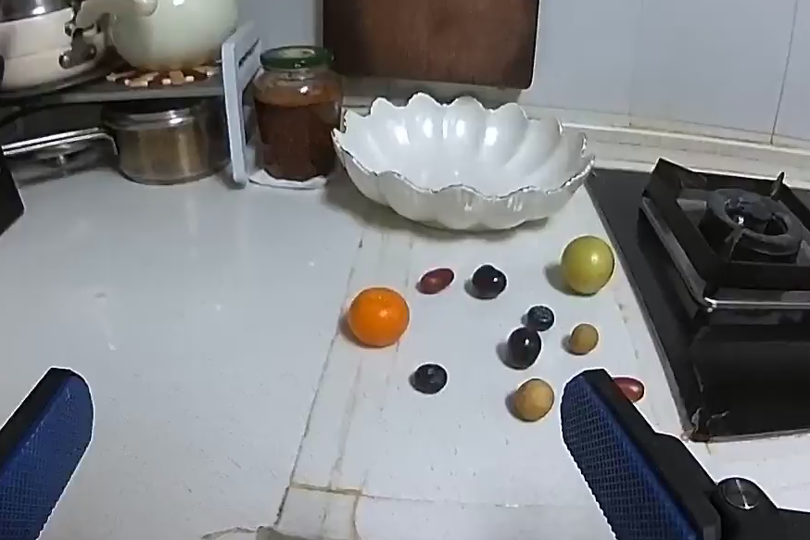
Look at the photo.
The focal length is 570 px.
1. For a viewer looking at a mirror reflection of this photo, which item sits on the left-hand side, the green fruit near [588, 260] or the orange near [376, 315]?
A) the orange B) the green fruit
B)
2. If you widened the canvas to add room next to the orange near [376, 315] on the side away from the green fruit near [588, 260], which edge would you extend, right or left?
A) right B) left
B)
